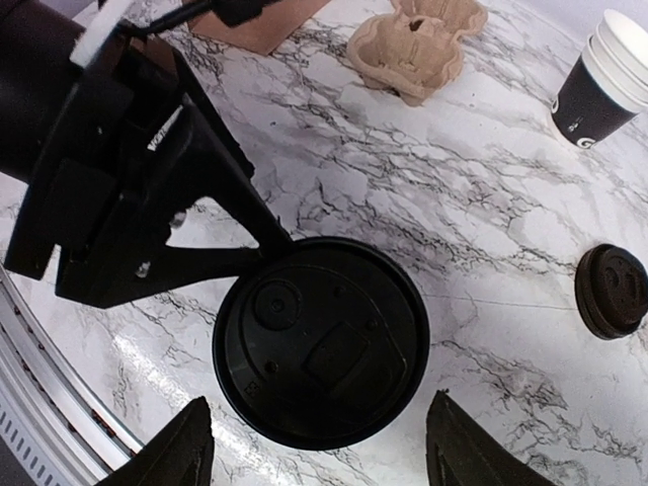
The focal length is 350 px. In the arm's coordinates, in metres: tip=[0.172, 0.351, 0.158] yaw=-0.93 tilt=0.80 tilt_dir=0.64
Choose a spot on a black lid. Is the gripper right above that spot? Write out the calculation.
Black lid: pixel (611, 277)
Where the gripper would land: (319, 408)
Offset right in the picture ~ 0.255 m
Offset up in the picture ~ 0.061 m
Picture right, in the arm's axes = (cos(yaw), sin(yaw)) = (cos(-0.93), sin(-0.93)) = (0.598, -0.802)
Picture up, in the arm's axes = (-sin(yaw), cos(yaw)) = (0.802, 0.598)
Move = offset right * picture right + offset up * picture up = 0.255 * (0.598, -0.802) + 0.061 * (0.802, 0.598) = (0.201, -0.168) m
New position = tip + move = (0.172, 0.351) + (0.201, -0.168) = (0.373, 0.183) m
Length of the move = sqrt(0.201**2 + (-0.168)**2) = 0.262 m
Lined up (within 0.02 m)? 0.262 >= 0.02, so no
